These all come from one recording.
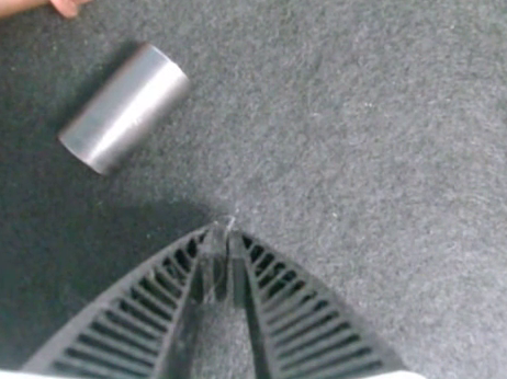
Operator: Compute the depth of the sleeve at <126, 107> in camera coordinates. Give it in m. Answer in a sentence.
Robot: That's 0.125 m.
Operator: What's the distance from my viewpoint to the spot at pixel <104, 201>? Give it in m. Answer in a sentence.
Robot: I'd say 0.142 m.
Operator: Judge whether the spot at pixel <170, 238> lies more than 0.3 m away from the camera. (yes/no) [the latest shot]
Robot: No
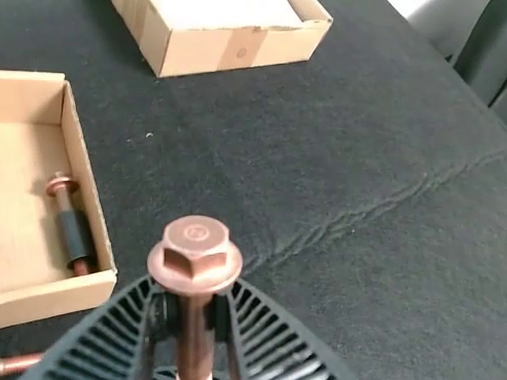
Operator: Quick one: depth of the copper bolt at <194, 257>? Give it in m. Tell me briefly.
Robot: Around 0.105 m.
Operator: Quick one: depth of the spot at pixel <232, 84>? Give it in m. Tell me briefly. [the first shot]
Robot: Roughly 0.145 m from the viewpoint.
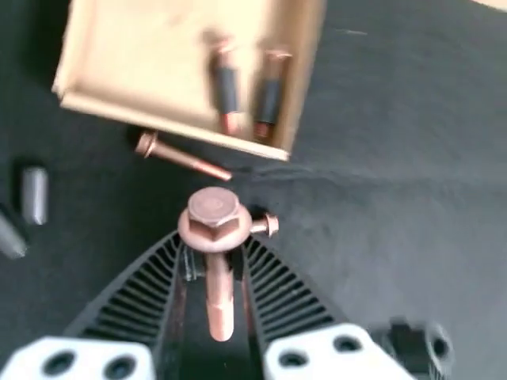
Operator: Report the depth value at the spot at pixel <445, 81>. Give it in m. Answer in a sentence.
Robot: It's about 0.334 m away.
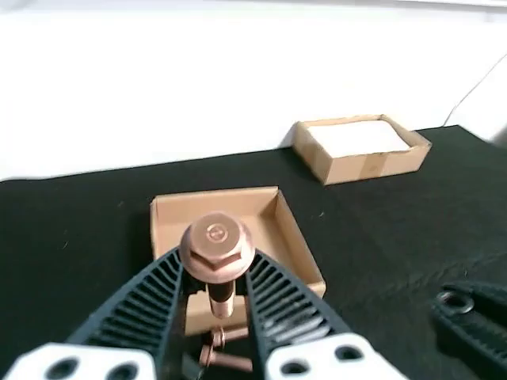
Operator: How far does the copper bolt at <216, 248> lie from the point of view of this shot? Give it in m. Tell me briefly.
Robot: Maybe 0.101 m.
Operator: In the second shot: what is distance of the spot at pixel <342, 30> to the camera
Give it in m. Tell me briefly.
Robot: About 0.575 m from the camera.
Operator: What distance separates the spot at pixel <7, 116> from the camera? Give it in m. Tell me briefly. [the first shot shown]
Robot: Maybe 0.143 m.
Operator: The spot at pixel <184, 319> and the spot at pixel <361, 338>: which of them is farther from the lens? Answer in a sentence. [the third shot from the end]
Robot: The spot at pixel <361, 338> is the more distant one.
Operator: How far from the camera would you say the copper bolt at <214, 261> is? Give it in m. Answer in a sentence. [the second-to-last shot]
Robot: I'd say 0.116 m.
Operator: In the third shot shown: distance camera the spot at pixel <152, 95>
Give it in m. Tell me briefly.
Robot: About 0.255 m from the camera.
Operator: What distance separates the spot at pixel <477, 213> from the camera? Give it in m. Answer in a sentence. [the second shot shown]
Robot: The spot at pixel <477, 213> sits about 0.460 m away.
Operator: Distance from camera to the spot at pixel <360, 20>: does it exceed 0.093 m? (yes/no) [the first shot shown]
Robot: Yes
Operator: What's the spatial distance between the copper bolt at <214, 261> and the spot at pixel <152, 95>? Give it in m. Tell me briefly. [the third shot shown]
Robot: Close to 0.173 m.
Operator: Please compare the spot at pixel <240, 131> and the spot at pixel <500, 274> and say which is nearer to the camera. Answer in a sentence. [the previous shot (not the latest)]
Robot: The nearer one is the spot at pixel <240, 131>.
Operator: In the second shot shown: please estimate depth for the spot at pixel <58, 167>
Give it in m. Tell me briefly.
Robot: 0.297 m.
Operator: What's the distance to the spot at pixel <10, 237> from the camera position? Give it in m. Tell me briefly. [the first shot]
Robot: 0.136 m.
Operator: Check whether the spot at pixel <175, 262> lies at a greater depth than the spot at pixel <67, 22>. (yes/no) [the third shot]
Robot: No
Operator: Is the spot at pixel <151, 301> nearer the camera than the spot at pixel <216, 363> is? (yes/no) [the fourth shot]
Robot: Yes
